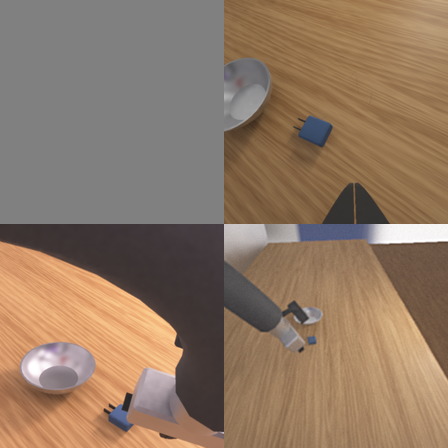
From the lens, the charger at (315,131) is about 21.4 cm away.
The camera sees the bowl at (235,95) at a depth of 29.5 cm.
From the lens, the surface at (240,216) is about 21.3 cm away.
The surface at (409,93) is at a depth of 21.5 cm.
